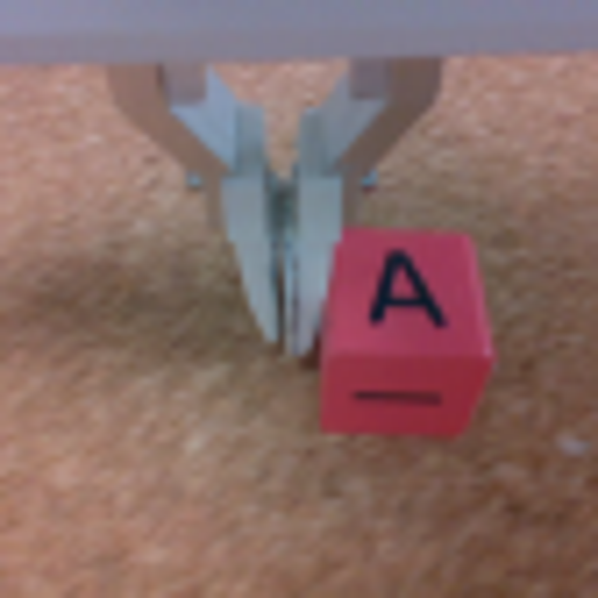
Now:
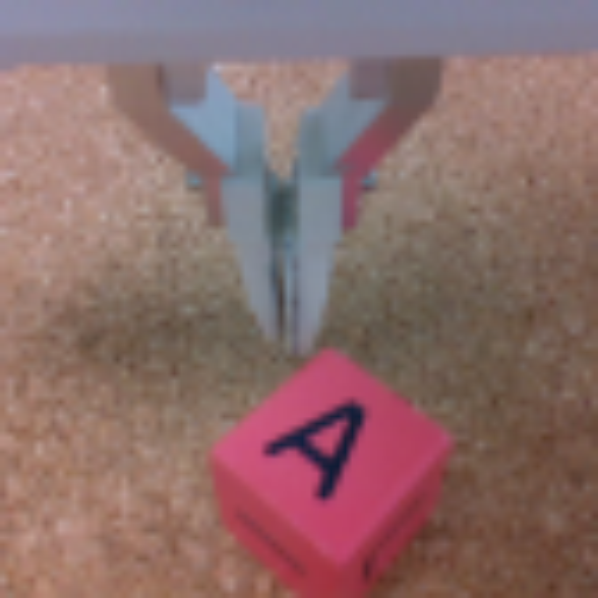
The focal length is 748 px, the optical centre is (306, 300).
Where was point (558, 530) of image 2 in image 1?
out of view
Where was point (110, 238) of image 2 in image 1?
[280, 120]
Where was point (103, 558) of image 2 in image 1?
hidden
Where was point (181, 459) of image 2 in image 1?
hidden
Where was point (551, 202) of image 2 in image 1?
out of view
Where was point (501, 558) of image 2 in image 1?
out of view
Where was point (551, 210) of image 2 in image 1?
out of view
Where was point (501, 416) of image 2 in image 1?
out of view
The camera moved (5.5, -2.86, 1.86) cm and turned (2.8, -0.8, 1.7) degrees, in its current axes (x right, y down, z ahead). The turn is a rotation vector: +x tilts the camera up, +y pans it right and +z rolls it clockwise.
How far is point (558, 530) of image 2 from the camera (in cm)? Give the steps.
In image 1: out of view, so can't triangulate
Depth by eye ≈ 17.5 cm
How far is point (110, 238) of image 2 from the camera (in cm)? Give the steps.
In image 1: (280, 120)
Lens distortion: small
Without the rotation = (280, 120) rotated by (-2.8, 0.8, -1.7) degrees = (286, 159)
Shift in x = 286 − 110 = 176 px
Pixels from centre = 286 − 306 = -20 px
Depth = (focal length × move right − pixels from centre × move ahead) / shift = (748 × 5.5 − (-20) × 1.86) / 176 = (4114 − (-37.2)) / 176 = 4151.2 / 176 = 23.6 cm
